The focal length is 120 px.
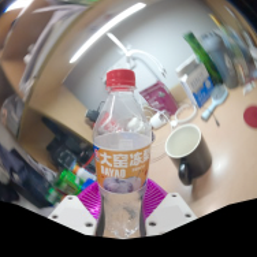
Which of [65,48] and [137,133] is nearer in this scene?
[137,133]

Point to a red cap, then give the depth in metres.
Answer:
(119, 78), 0.090 metres

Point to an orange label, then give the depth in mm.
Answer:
(122,163), 85 mm

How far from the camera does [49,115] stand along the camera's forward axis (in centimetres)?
40.6

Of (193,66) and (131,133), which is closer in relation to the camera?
(131,133)

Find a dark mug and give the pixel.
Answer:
(189,153)

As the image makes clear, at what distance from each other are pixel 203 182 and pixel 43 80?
21.70 inches

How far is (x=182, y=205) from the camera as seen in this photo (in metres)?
0.071

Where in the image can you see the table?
(230, 142)

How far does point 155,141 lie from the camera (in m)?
0.461

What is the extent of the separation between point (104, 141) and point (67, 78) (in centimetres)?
74.5

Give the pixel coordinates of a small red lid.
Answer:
[254,116]

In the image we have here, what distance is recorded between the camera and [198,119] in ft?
1.207

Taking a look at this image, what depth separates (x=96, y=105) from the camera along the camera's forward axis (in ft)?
2.400

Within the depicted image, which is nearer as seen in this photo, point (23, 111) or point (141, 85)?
point (23, 111)

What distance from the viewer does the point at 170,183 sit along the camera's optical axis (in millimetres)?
275

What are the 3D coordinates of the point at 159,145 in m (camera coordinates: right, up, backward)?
(0.113, -0.062, -0.426)

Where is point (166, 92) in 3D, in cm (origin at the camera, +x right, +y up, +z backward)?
(14.7, 14.1, -43.6)

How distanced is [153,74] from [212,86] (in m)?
0.325

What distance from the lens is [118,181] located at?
87mm

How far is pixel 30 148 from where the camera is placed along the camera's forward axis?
565 millimetres

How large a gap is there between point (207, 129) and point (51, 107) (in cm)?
59.1

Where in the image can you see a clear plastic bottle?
(120, 149)
